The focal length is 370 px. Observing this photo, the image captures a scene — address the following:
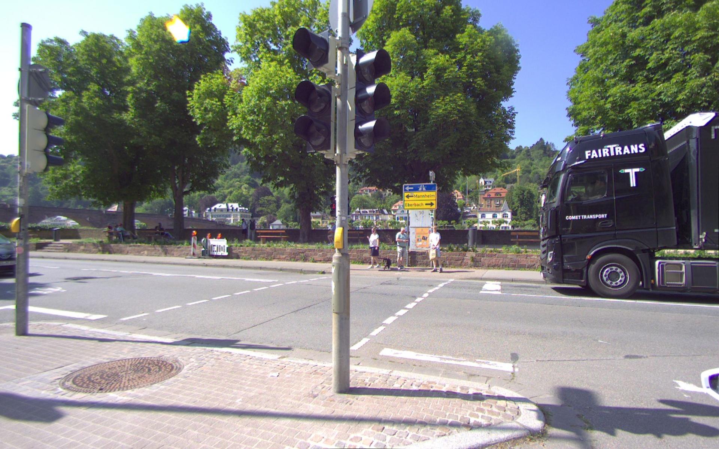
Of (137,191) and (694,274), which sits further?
(137,191)

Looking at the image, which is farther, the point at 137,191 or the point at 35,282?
the point at 137,191

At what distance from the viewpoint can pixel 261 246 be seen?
19.4 meters

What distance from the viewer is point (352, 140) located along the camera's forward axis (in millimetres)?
3117

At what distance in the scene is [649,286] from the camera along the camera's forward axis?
8.49 meters

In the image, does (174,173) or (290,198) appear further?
(174,173)

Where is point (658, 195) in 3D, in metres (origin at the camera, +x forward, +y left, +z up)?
(8.37, -6.73, 0.69)

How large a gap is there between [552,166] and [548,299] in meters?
3.59

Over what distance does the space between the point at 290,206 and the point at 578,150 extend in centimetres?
1830

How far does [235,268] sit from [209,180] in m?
18.0

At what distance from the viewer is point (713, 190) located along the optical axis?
805 cm

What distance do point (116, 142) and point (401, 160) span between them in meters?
21.7

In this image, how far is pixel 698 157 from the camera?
8243 millimetres

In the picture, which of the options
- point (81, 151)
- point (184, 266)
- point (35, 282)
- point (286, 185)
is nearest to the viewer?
point (35, 282)

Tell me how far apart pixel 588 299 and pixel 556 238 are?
68.4 inches

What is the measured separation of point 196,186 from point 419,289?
27.6 meters

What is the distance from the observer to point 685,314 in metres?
6.44

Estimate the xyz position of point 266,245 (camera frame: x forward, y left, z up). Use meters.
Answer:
(19.34, 5.02, -0.93)

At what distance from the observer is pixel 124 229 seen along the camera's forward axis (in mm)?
26571

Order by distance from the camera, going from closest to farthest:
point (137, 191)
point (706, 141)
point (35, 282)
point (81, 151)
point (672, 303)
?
point (672, 303)
point (706, 141)
point (35, 282)
point (81, 151)
point (137, 191)

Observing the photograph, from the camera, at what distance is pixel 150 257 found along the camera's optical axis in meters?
18.4

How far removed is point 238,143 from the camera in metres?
24.0

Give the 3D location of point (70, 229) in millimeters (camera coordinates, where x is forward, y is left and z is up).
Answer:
(34633, 27382, -197)
